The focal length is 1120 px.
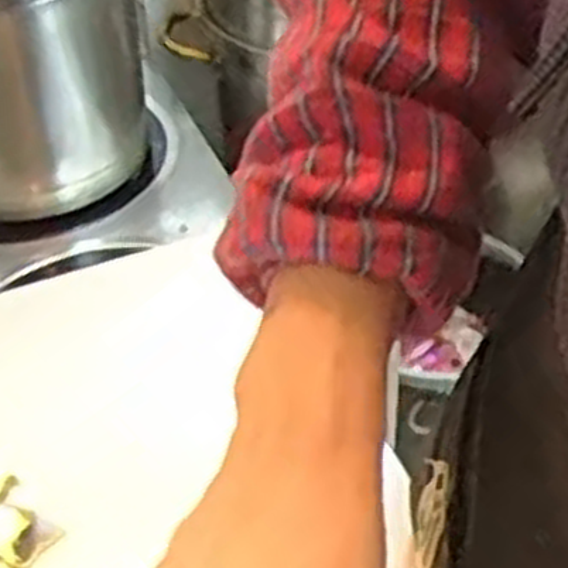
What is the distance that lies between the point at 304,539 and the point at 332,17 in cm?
16.0

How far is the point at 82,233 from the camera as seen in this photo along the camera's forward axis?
48.48 inches

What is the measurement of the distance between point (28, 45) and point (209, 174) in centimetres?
31.2

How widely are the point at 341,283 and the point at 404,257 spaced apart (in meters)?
0.021

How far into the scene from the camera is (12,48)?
108.6 centimetres

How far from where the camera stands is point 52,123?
1190 millimetres

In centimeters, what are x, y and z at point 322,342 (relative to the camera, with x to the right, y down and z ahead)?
(1.2, 1.7, 33.5)

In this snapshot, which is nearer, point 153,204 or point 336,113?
point 336,113

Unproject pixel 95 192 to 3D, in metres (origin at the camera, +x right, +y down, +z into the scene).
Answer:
(-0.208, -0.101, 1.232)

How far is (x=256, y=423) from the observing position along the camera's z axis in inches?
13.80

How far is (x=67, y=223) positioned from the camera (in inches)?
48.42

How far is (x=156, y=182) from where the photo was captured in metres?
1.290

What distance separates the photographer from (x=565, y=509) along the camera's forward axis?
315 mm

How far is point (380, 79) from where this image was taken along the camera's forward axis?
34.5cm

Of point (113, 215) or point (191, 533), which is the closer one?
point (191, 533)

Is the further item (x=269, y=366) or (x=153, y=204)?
(x=153, y=204)

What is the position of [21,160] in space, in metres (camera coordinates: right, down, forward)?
(-0.279, -0.132, 1.186)

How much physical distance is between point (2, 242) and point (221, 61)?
34.8 centimetres

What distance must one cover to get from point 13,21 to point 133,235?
0.984 feet

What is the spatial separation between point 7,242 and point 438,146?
0.975m

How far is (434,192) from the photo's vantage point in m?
0.343
